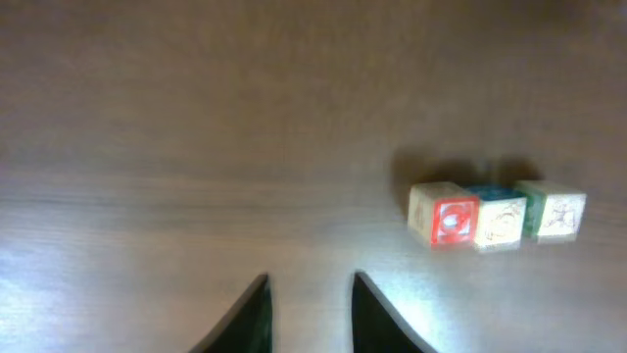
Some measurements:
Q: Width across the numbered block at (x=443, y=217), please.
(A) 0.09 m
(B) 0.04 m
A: B
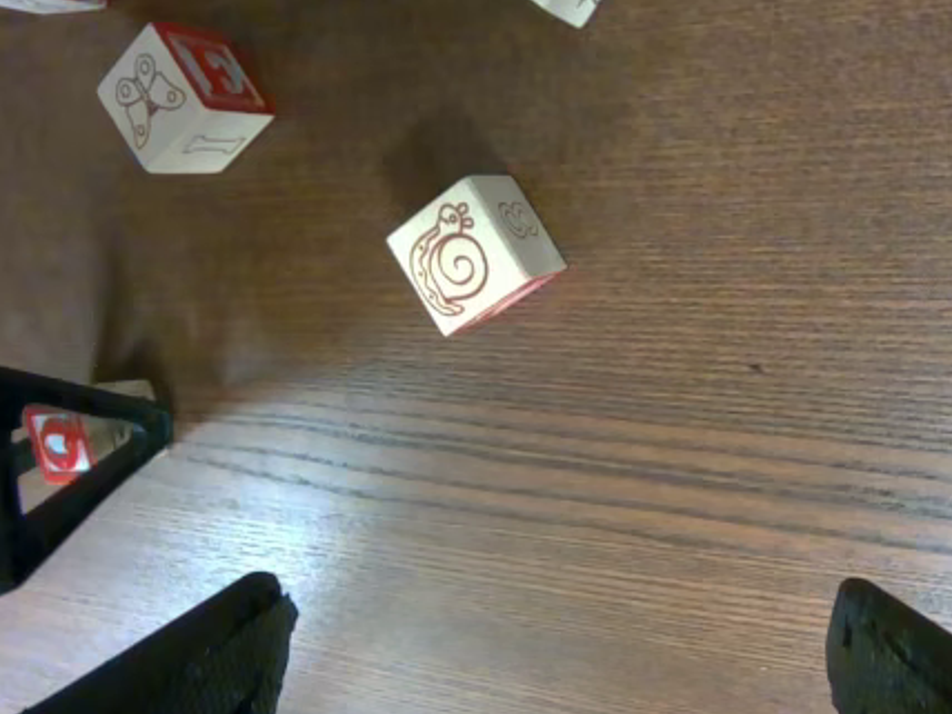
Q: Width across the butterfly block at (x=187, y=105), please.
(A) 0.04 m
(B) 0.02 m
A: A
